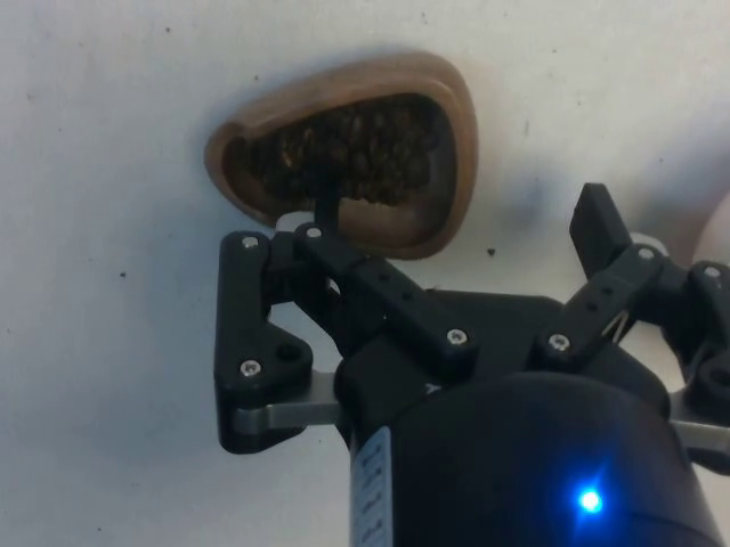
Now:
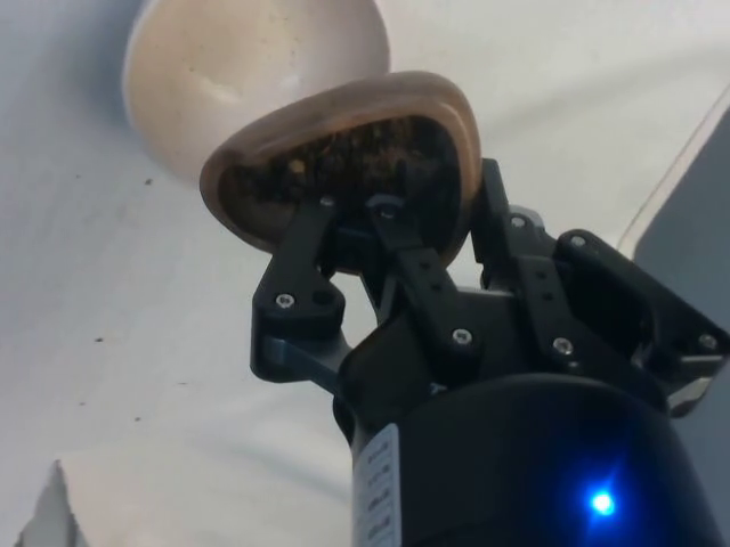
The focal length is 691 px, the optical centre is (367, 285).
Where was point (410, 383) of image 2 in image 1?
moved
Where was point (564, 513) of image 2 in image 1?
on the gripper
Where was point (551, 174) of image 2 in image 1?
out of view
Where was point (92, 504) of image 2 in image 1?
out of view
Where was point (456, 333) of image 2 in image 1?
moved
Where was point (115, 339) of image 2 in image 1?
hidden
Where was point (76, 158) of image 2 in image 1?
hidden
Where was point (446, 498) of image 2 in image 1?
on the gripper
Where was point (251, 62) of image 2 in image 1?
out of view
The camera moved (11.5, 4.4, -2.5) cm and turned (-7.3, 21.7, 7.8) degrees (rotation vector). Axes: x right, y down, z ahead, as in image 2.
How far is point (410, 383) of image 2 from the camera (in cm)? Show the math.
Match in image 1: it moved, so can't triangulate
Depth by eye ≈ 13.3 cm
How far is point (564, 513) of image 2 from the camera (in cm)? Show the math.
Match in image 1: it moves with the camera, so can't triangulate
Depth by eye ≈ 10.1 cm
